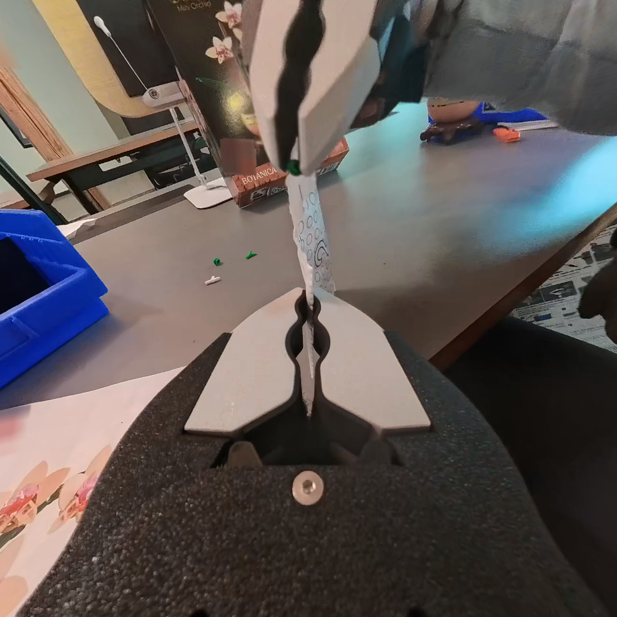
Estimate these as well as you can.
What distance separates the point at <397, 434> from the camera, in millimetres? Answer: About 63 mm
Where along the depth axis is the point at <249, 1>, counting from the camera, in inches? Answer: About 5.3 in
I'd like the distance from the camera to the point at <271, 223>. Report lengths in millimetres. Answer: About 350 mm
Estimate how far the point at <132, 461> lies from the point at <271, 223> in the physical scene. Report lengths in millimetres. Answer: About 329 mm
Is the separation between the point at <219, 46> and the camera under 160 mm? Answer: No
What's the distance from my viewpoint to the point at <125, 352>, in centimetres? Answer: About 21.7 cm
